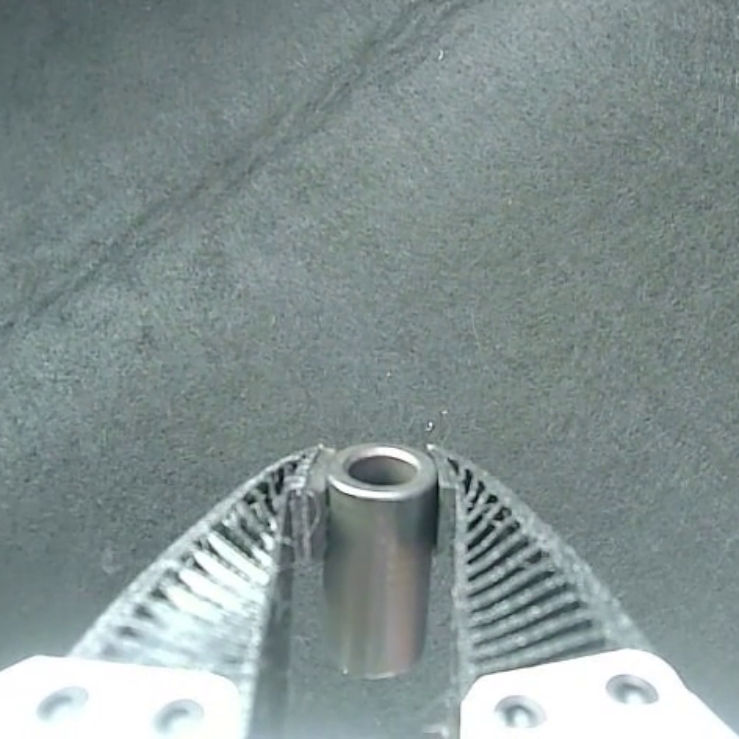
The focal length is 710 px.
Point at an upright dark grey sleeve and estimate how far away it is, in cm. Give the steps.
Pixel: (382, 573)
Edges: (376, 679), (384, 445)
Size in the image = sqrt((384 - 376)**2 + (679 - 445)**2) = 234 px
True size ~ 4.2 cm
Depth = focal length * true size / size in the image = 710 * 4.2 / 234 = 12.7 cm
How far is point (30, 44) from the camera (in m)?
0.260
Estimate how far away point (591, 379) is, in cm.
21.4
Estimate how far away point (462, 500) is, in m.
0.117
